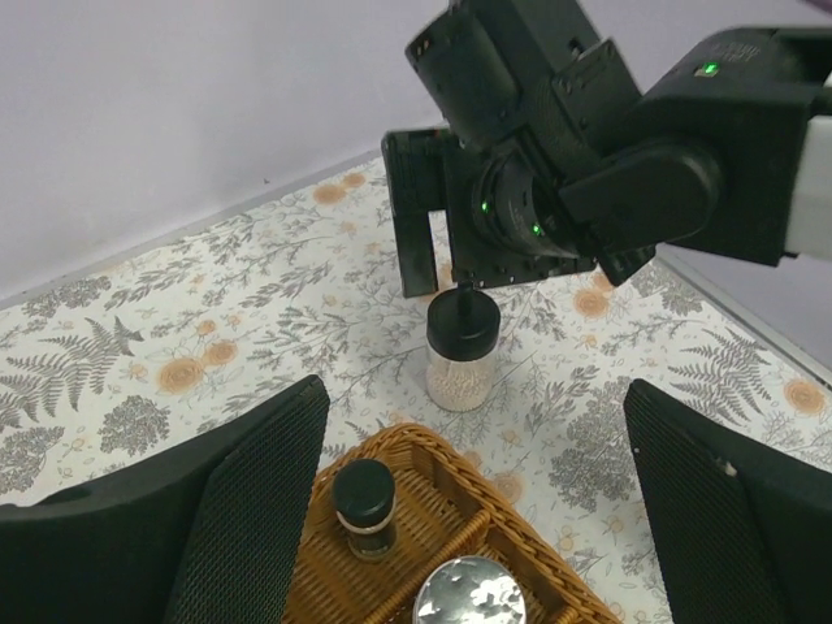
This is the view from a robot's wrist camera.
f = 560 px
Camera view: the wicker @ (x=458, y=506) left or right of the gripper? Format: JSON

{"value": "left"}

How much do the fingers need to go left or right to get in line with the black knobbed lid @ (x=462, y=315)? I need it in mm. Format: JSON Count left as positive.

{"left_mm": 18}

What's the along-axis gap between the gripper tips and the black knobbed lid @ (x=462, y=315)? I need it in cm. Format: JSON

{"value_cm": 21.7}

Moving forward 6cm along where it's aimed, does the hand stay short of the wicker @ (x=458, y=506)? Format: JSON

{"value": true}

